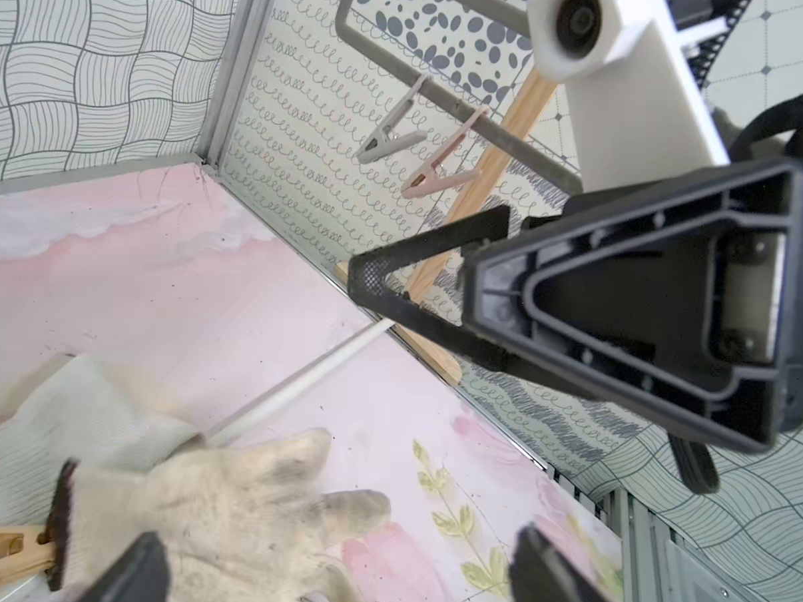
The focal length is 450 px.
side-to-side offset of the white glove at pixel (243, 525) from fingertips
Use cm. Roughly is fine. 6 to the left
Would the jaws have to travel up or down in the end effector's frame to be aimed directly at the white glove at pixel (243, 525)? down
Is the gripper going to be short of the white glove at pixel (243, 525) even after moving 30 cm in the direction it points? No
